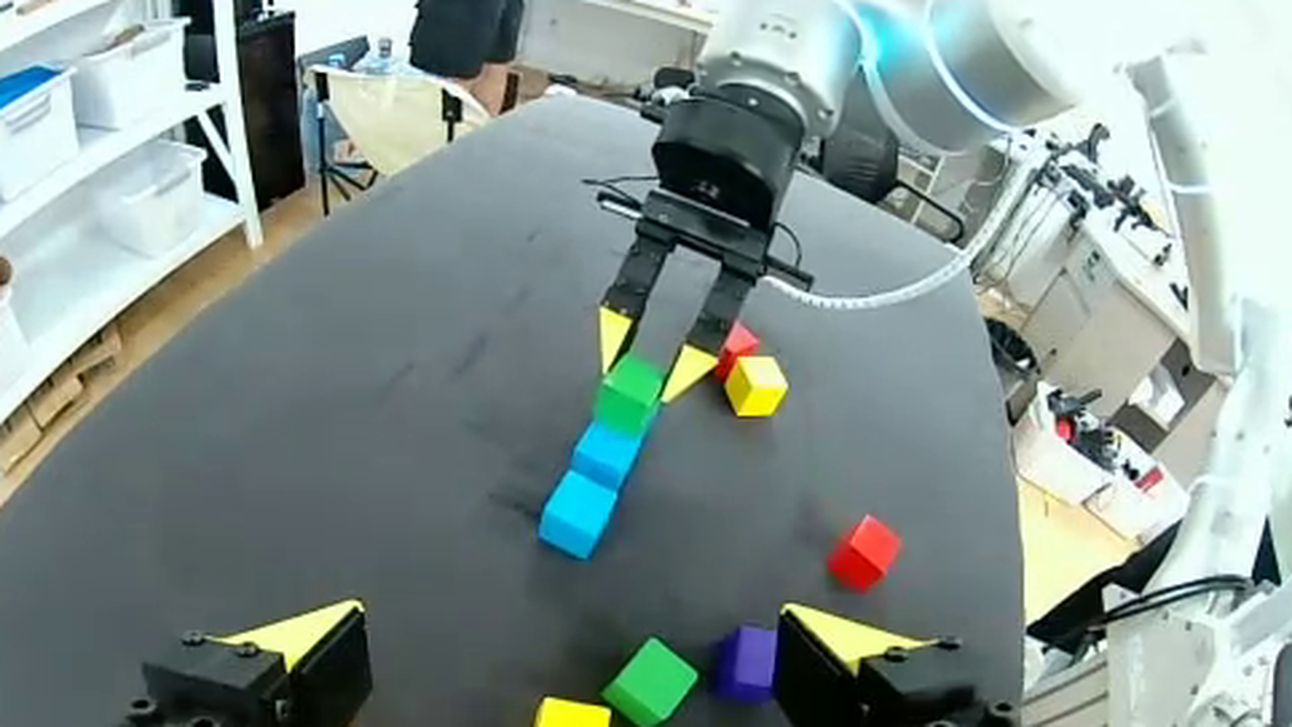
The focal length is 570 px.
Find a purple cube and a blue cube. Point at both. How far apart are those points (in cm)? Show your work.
Purple cube: pixel (749, 650), depth ≈ 24.7 cm
Blue cube: pixel (577, 513), depth ≈ 28.6 cm
Offset in the image plane ≈ 10.5 cm
Depth offset = 28.6 - 24.7 = 3.9 cm
Straight-line distance = √(offset in the image plane² + depth offset²) = √(10.5² + 3.9²) = 11.2 cm
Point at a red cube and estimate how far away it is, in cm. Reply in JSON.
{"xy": [869, 548], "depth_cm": 29.6}
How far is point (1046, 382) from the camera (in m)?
1.500
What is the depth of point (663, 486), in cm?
34.2
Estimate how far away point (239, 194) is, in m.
1.454
